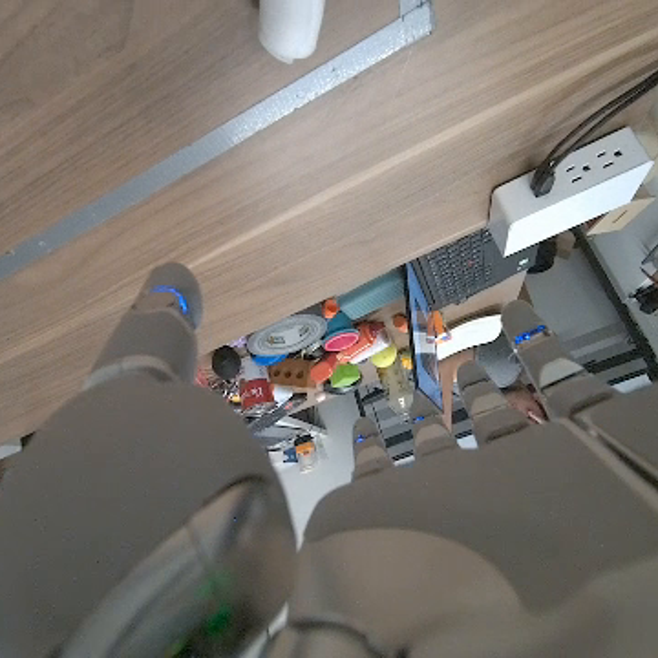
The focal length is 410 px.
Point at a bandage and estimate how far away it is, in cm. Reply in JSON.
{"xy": [291, 28], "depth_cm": 20.7}
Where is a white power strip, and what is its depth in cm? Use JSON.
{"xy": [573, 183], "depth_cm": 40.7}
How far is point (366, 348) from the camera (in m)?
0.838
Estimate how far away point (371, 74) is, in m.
0.279
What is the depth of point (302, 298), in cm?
52.2
